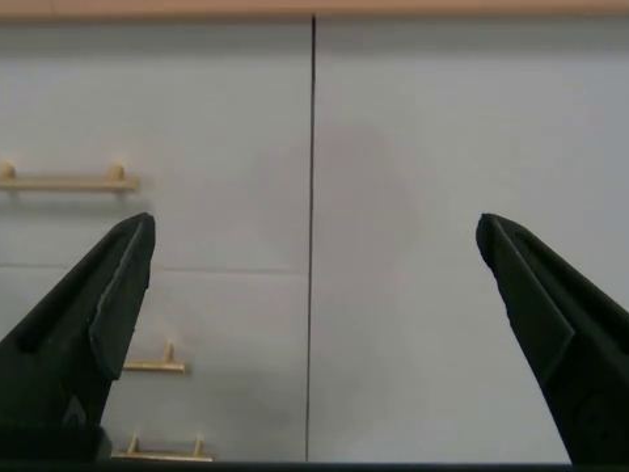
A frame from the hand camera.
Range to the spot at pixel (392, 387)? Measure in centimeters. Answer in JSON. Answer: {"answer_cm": 59.9}
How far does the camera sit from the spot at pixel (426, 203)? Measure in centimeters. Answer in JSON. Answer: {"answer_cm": 39.0}
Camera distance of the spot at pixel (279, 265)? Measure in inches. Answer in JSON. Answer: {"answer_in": 17.1}
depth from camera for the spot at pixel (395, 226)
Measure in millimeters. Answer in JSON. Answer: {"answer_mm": 406}
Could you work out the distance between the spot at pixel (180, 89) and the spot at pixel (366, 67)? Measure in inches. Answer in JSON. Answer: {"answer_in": 5.4}
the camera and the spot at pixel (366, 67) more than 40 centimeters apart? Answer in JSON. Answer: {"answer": false}
